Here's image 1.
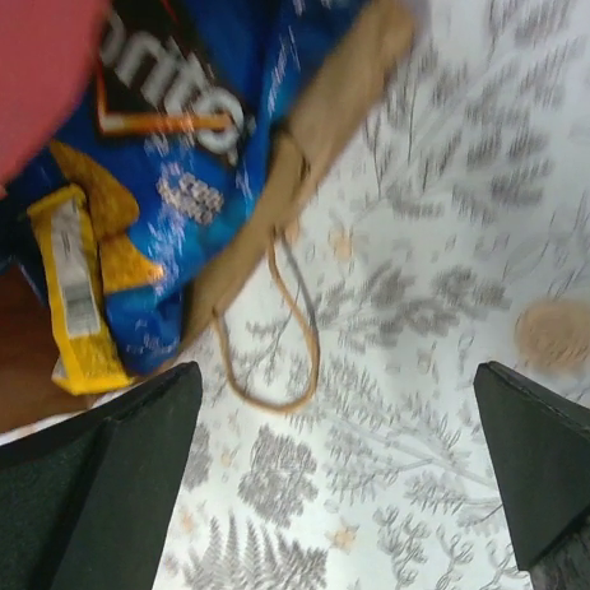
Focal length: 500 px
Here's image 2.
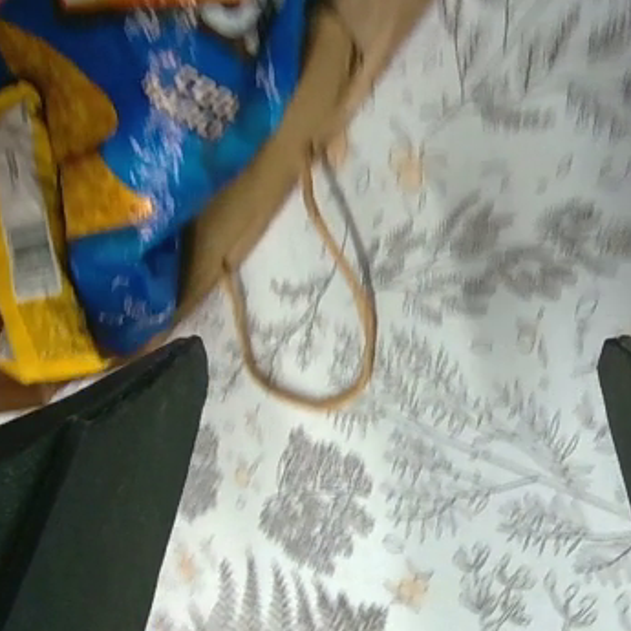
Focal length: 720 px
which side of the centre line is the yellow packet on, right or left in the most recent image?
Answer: Left
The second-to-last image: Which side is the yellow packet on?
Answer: Left
